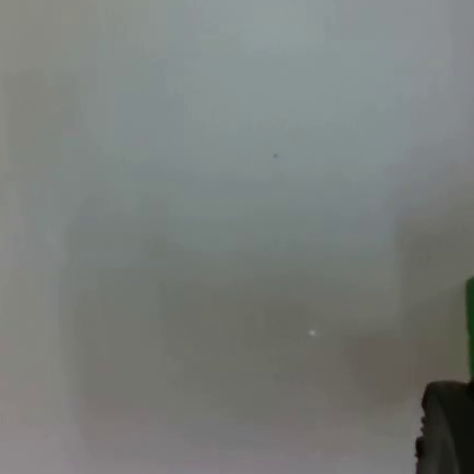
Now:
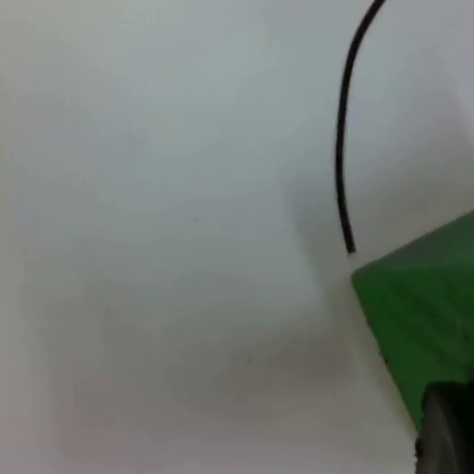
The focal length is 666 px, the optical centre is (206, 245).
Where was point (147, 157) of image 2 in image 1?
out of view
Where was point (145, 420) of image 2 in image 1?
out of view
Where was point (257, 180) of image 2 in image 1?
out of view
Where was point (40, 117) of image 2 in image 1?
out of view
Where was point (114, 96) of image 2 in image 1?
out of view
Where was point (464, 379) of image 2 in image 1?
on the gripper
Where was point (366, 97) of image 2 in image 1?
out of view
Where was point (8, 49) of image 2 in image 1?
out of view
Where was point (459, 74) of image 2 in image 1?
out of view
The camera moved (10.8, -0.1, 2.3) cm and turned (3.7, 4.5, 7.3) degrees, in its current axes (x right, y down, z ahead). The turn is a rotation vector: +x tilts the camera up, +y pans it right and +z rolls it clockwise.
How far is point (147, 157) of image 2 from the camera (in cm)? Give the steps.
In image 1: out of view, so can't triangulate
Depth ≈ 15.0 cm
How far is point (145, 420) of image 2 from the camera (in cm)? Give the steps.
In image 1: out of view, so can't triangulate
Depth ≈ 14.5 cm
